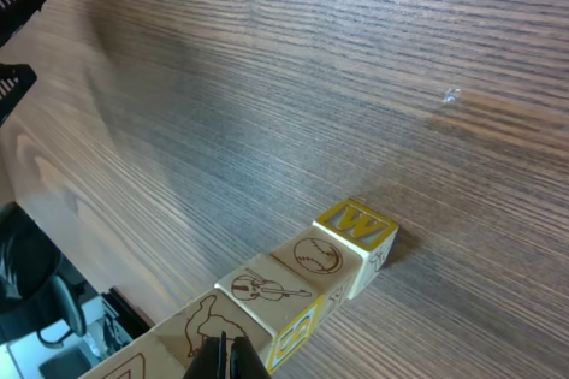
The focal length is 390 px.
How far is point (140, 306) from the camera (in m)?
0.482
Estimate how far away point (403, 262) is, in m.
0.186
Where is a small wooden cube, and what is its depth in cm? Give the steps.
Location: (277, 297)
Endpoints: (250, 260), (302, 344)
Size in the image = sqrt((302 - 250)**2 + (344 - 260)**2) = 99 px
Real size ~ 3.9 cm
Depth = focal length * real size / size in the image = 390 * 3.9 / 99 = 15.4 cm
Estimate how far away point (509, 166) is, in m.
0.139
